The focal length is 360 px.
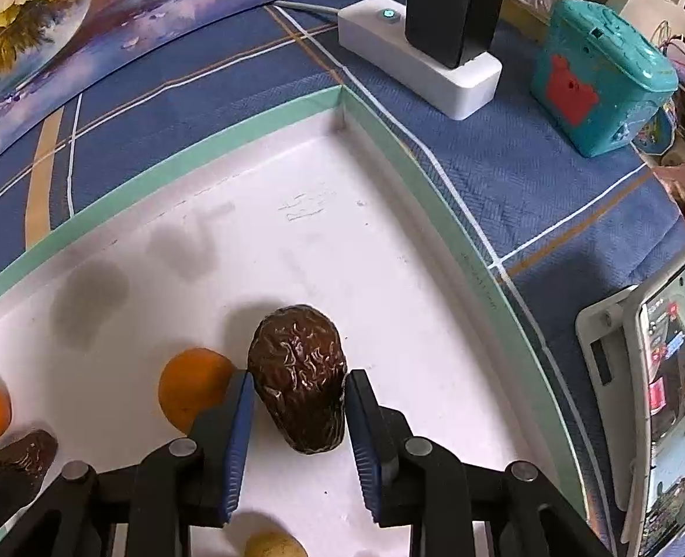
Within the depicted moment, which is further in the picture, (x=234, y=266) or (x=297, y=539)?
(x=234, y=266)

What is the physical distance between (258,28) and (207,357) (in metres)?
0.269

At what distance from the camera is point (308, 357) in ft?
0.383

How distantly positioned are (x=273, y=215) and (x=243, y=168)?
1.34 inches

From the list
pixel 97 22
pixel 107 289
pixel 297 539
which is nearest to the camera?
pixel 297 539

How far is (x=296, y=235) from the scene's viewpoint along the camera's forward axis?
6.54 inches

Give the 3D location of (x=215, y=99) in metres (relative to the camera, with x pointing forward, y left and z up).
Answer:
(0.208, 0.082, 0.122)

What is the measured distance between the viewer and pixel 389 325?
0.151m

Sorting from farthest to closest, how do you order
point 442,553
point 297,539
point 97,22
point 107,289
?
point 97,22 → point 107,289 → point 297,539 → point 442,553

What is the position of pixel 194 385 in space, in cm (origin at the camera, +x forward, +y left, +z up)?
(11.6, 5.2, -3.9)

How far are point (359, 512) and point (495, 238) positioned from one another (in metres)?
0.140

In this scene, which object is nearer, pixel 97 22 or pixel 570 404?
pixel 570 404

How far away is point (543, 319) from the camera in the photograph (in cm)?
15.3

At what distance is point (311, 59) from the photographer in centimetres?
22.2

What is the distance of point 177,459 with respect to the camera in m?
0.065

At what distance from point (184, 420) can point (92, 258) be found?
0.380 feet

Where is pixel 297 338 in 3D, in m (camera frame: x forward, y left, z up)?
(0.119, 0.015, -0.020)

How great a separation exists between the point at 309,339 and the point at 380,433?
4.6 cm

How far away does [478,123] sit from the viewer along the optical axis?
197mm

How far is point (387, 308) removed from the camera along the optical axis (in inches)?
6.05

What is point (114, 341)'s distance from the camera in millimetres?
151

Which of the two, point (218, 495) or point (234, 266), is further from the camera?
point (234, 266)

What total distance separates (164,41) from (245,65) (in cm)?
10.6
